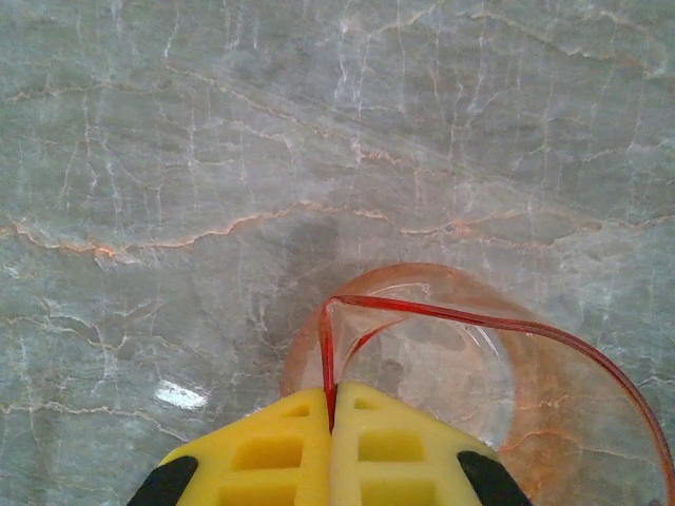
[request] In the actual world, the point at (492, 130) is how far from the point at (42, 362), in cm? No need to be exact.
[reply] 23 centimeters
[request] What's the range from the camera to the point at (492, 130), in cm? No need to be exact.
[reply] 19 centimeters
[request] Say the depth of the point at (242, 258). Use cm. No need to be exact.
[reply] 19 centimeters
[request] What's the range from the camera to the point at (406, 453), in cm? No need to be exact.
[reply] 7 centimeters
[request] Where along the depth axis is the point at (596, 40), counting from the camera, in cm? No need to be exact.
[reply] 20 centimeters
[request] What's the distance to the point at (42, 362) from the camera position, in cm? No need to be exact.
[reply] 18 centimeters
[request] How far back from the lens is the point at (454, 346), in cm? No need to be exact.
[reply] 19 centimeters
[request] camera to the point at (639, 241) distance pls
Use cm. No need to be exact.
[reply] 20 centimeters
